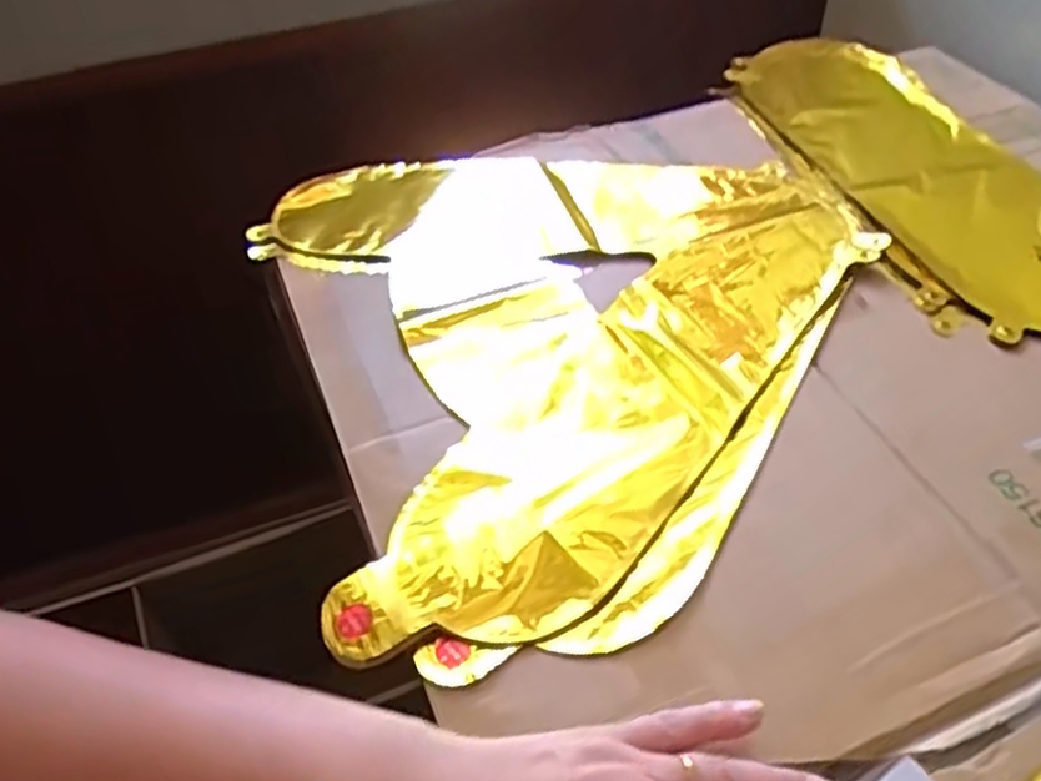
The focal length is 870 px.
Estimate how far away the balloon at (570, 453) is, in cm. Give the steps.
Endpoints: (248, 243), (891, 243)
Real size ≈ 37.3 cm
Size in pixels = 891 − 248 = 643 px
Depth = focal length × real size / size in pixels = 870 × 37.3 / 643 = 50.5 cm
